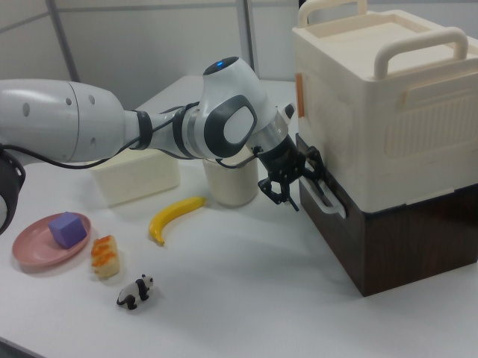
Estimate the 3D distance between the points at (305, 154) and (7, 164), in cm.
55.7
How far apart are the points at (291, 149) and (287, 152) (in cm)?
1.3
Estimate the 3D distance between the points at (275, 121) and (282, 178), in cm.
13.6
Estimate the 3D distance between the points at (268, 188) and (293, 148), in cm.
10.1
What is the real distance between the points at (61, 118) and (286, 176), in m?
0.466
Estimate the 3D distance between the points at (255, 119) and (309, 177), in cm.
20.5
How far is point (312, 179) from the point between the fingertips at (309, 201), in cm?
6.0
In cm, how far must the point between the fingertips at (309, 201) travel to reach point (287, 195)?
6.4
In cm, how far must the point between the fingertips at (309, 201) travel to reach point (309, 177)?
7.0
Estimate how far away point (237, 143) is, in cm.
75.0
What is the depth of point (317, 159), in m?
0.905
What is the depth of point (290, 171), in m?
0.903
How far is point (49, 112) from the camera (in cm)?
54.7
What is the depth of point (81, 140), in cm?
57.5
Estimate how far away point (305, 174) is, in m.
0.908
